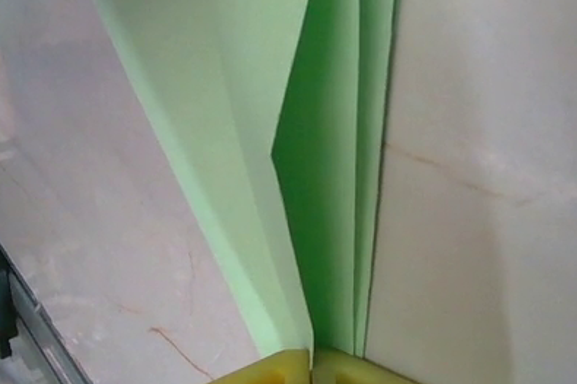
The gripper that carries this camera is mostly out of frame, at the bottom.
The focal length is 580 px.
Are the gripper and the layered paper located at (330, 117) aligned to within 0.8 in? no
